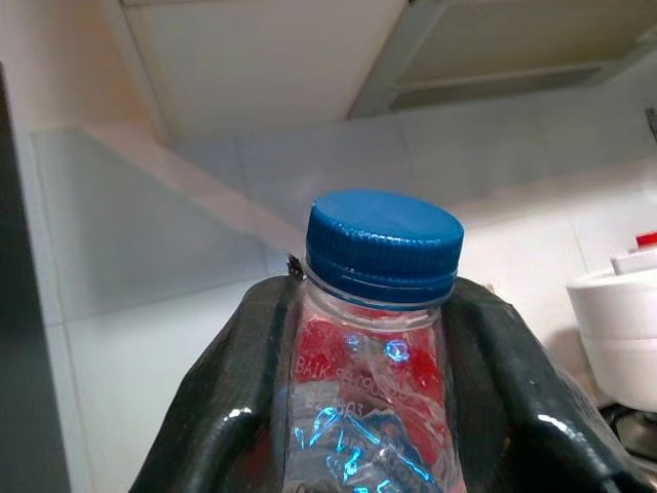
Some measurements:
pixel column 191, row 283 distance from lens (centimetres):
57.0
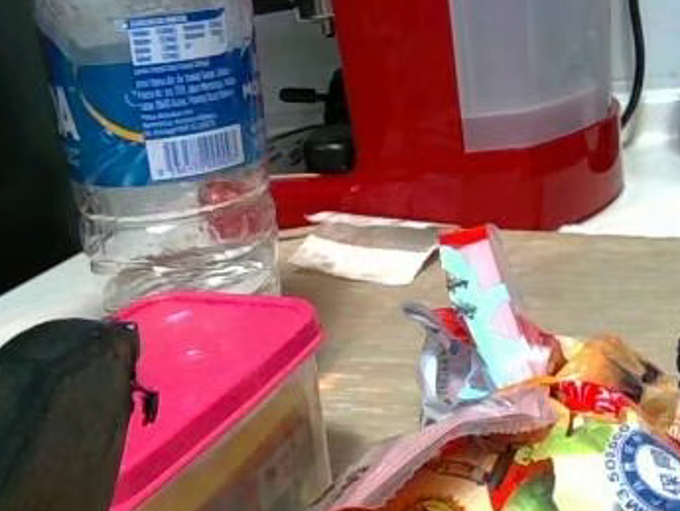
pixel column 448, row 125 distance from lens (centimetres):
42.7
